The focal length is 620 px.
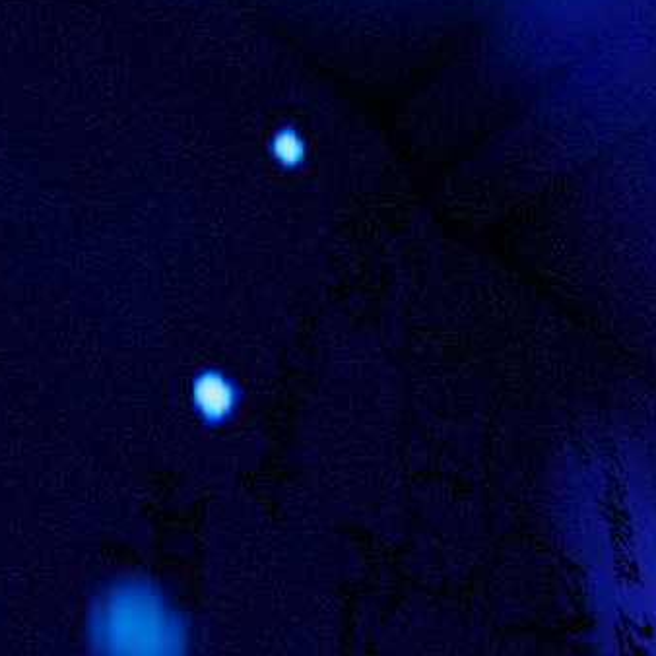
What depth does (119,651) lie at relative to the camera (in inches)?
71.1

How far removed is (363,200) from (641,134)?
6.80ft

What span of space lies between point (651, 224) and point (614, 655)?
10.1ft

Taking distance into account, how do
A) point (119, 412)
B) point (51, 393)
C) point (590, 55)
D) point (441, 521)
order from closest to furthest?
1. point (51, 393)
2. point (119, 412)
3. point (441, 521)
4. point (590, 55)

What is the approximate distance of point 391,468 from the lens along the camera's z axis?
9.92ft

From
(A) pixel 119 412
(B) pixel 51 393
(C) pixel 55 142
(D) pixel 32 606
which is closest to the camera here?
(D) pixel 32 606

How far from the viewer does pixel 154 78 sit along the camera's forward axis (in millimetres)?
3254

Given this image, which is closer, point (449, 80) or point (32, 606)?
point (32, 606)

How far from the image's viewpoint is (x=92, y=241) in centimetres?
241

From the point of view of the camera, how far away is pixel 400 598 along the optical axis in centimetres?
267

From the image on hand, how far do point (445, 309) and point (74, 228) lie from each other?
2.56 m

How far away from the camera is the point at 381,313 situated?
3.65 meters

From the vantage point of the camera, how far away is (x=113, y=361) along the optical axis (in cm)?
222

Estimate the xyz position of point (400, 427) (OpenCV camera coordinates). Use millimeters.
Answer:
(341, 473, 3230)

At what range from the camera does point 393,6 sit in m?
4.49

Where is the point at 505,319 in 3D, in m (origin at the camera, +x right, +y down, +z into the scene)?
(1.28, -0.10, 4.78)

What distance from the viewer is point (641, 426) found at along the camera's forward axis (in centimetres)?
548

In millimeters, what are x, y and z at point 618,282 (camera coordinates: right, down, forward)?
(2388, -425, 5503)

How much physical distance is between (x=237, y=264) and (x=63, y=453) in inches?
51.7

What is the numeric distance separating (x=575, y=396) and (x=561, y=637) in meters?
2.00

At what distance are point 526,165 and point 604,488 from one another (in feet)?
7.26

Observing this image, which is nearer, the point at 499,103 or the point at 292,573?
the point at 292,573

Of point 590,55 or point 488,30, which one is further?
point 488,30
